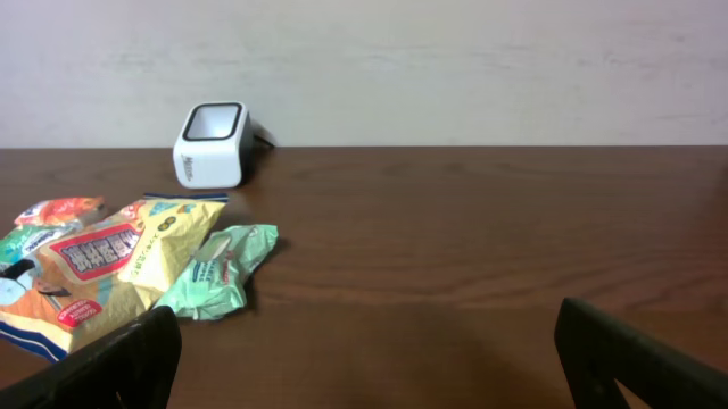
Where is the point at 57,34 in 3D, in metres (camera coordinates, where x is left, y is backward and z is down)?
(0.461, -0.556, -0.257)

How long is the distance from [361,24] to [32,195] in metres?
0.525

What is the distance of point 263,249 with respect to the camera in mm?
360

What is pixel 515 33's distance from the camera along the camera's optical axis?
1.739 ft

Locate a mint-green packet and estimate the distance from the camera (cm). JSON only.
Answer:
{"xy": [222, 273], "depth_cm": 30.6}

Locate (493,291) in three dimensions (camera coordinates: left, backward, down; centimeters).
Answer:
(-11.9, -33.1, 8.0)

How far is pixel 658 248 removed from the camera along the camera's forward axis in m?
0.378

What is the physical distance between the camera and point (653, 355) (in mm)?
64

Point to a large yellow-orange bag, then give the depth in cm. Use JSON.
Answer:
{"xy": [104, 267], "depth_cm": 32.5}

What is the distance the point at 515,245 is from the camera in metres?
0.387

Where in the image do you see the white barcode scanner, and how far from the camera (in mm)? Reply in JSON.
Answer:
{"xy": [213, 144], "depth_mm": 482}

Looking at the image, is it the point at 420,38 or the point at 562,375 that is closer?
the point at 562,375

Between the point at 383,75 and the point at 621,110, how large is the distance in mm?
383

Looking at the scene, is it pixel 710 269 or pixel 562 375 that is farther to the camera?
pixel 710 269

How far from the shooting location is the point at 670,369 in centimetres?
6.1

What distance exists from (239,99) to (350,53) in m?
0.195

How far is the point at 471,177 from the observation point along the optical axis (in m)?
0.520

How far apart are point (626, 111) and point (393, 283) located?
1.672 ft

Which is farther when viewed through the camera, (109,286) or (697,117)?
(697,117)

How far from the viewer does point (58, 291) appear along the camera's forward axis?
0.266 meters
